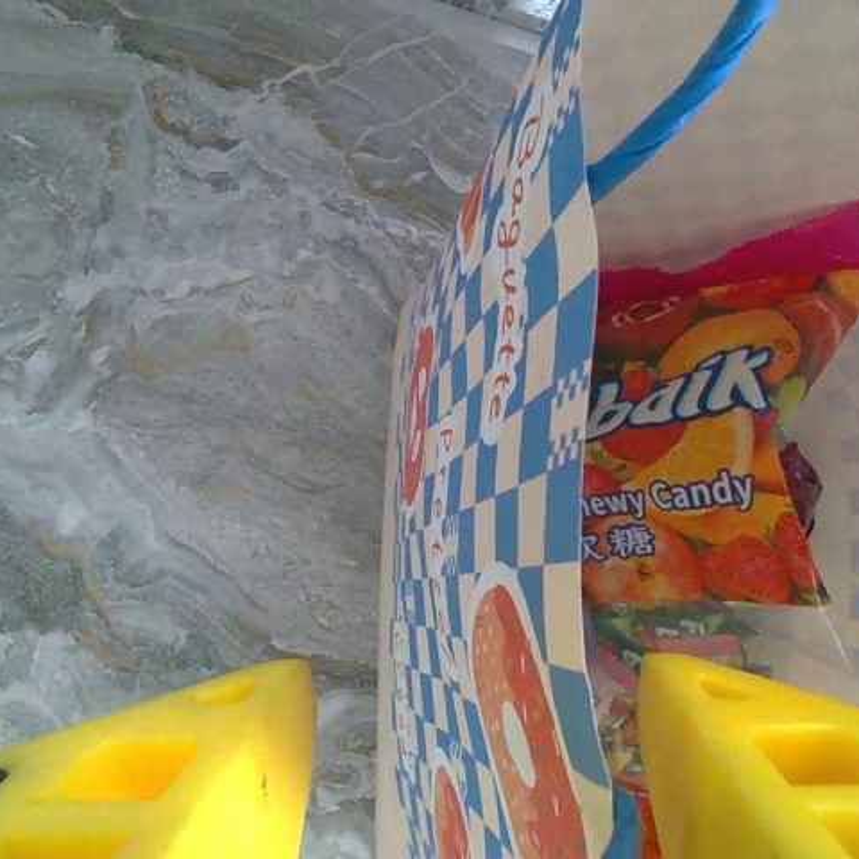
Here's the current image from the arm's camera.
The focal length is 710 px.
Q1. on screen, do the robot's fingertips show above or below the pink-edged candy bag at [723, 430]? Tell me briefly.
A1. The robot's fingertips appear below the pink-edged candy bag at [723, 430] in the photo.

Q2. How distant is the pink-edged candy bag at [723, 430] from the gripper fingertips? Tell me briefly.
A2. 5.6 inches away.

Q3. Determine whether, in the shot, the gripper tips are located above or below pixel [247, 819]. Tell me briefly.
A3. In the shot, the gripper tips are above pixel [247, 819].

